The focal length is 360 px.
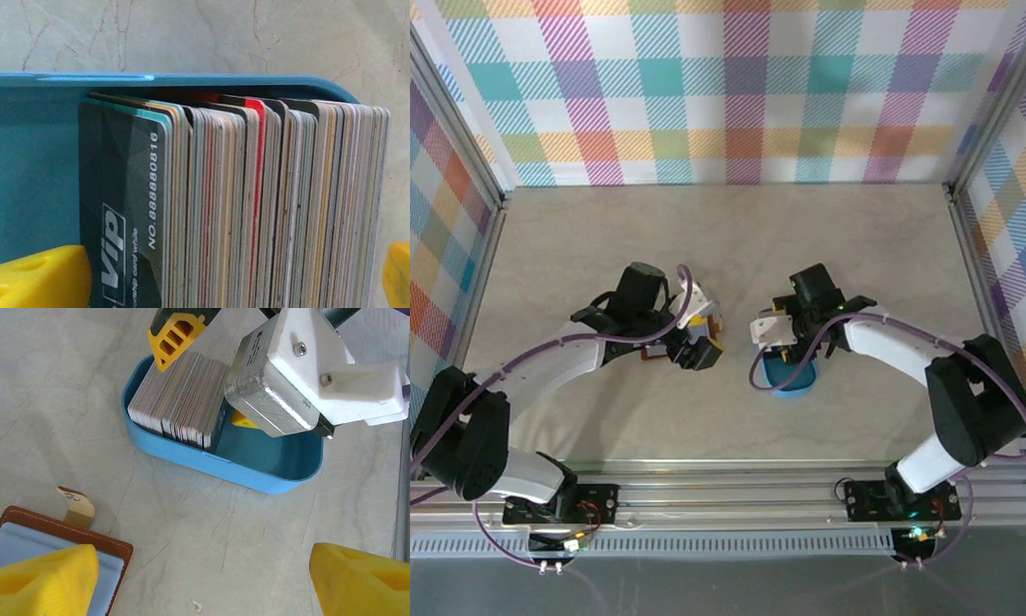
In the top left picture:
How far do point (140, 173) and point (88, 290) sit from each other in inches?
1.44

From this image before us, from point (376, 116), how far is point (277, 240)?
45 mm

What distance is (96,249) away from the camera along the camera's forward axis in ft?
0.382

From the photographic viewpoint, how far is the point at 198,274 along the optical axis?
3.42 inches

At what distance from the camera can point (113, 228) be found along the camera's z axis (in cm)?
10.4

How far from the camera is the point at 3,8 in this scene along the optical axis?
0.110 m

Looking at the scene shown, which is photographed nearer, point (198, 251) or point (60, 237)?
point (198, 251)

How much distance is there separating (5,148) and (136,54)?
51 mm

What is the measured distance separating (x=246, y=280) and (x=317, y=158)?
0.118ft

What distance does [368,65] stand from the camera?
0.557 ft

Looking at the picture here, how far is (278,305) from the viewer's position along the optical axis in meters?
0.099

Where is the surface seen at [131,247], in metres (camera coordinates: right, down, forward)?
(-0.018, 0.023, 0.095)

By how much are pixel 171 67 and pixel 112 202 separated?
56mm

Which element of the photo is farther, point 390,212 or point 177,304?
point 390,212

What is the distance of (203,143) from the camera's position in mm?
80

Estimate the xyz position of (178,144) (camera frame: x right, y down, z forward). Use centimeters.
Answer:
(-0.5, -0.2, 7.8)

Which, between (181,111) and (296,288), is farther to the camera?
(296,288)

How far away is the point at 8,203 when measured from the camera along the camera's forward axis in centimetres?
11.9

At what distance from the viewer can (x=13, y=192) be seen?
0.389 feet

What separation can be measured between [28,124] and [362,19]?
14.7 centimetres

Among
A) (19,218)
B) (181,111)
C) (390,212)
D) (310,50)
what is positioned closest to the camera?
(181,111)

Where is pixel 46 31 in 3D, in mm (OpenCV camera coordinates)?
(-50, -39, 115)

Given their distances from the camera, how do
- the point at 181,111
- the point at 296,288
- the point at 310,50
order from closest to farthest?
the point at 181,111 → the point at 296,288 → the point at 310,50
